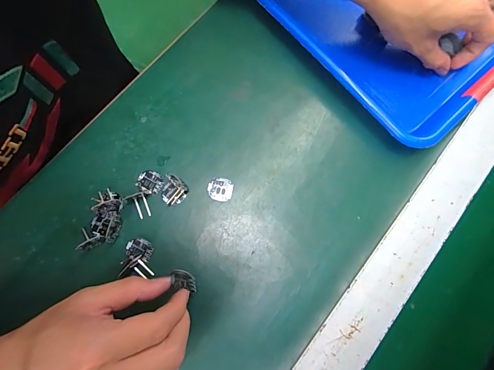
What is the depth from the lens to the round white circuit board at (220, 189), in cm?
30.7
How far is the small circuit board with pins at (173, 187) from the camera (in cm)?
30.3
